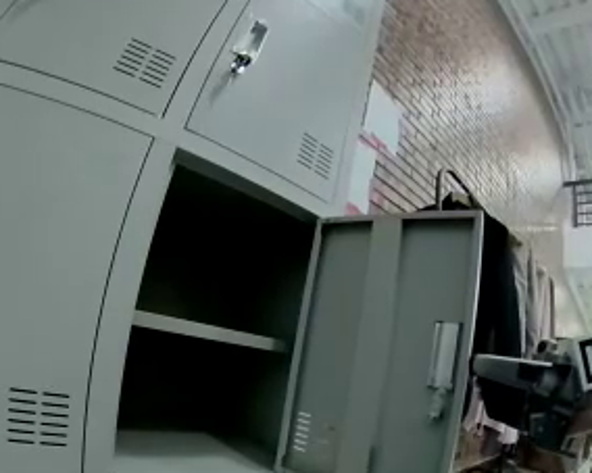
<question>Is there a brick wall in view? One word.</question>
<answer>Yes</answer>
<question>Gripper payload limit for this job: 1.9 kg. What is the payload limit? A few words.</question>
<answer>1.9 kg</answer>
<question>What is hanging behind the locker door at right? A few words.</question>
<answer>Clothes</answer>
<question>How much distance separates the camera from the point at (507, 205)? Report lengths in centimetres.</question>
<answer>Its depth is about 214.8 centimetres.</answer>
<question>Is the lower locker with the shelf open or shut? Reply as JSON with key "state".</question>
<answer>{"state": "open"}</answer>
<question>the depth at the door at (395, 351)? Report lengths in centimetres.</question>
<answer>Approximately 38.2 centimetres.</answer>
